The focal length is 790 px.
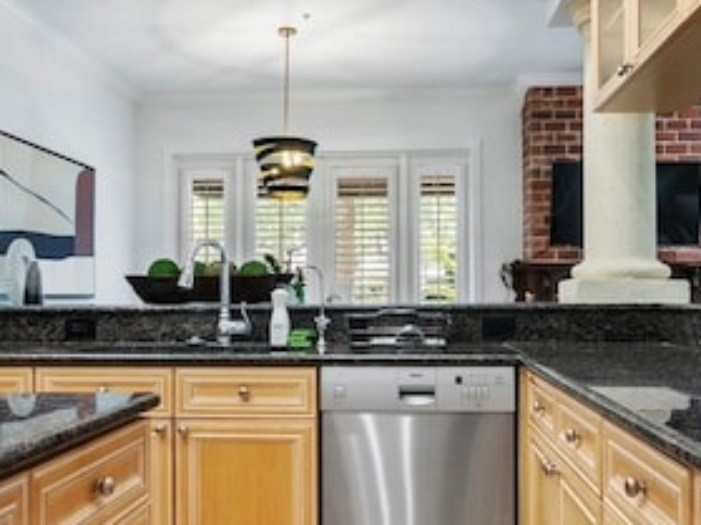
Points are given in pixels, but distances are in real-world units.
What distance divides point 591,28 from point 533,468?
4.82 ft

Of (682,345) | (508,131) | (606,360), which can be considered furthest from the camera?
(508,131)

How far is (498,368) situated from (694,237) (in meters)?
3.90

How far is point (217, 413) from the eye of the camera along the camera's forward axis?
2.40 m

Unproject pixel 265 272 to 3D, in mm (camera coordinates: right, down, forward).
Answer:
(-372, 48, 3464)

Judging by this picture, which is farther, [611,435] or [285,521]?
[285,521]

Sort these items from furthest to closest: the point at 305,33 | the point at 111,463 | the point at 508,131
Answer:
the point at 508,131 > the point at 305,33 > the point at 111,463

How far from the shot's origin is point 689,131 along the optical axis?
5.68m

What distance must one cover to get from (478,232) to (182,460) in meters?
4.41

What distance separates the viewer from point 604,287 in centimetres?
284

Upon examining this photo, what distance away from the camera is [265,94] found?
6650 millimetres

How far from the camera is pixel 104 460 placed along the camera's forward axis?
1.22 meters

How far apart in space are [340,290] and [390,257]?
0.50 meters

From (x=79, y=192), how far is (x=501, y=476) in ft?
12.8

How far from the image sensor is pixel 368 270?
656cm

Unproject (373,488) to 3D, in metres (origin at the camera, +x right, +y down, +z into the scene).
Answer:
(0.07, 0.68, 2.36)

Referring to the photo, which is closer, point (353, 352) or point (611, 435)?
point (611, 435)

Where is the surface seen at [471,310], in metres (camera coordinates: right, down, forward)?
(0.45, 0.18, 2.95)

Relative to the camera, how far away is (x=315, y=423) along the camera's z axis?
7.83 feet

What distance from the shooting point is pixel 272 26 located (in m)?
5.03

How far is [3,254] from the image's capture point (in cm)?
425

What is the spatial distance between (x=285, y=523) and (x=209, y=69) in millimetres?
4258
